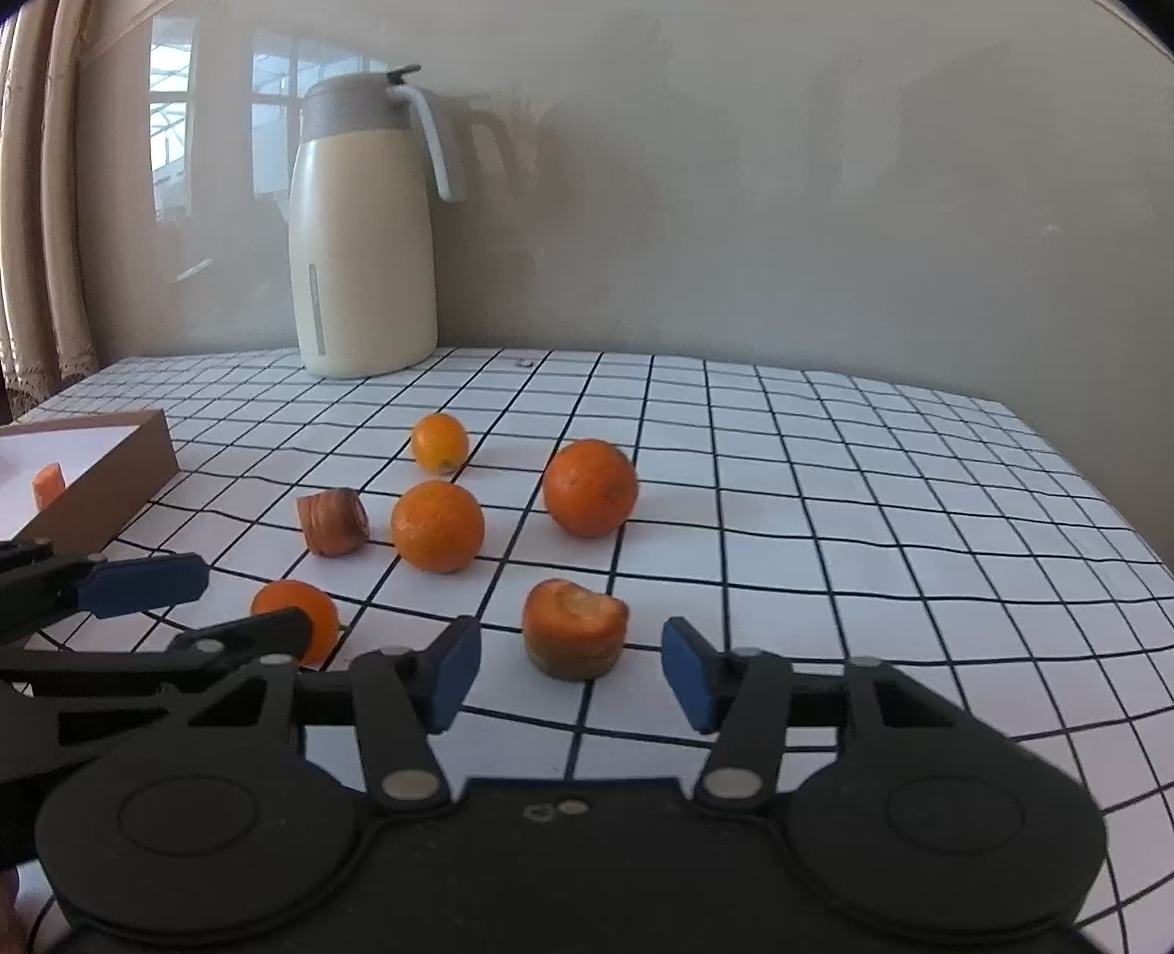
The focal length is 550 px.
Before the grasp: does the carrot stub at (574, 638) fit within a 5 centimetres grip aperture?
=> yes
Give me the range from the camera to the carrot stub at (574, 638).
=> around 170 millimetres
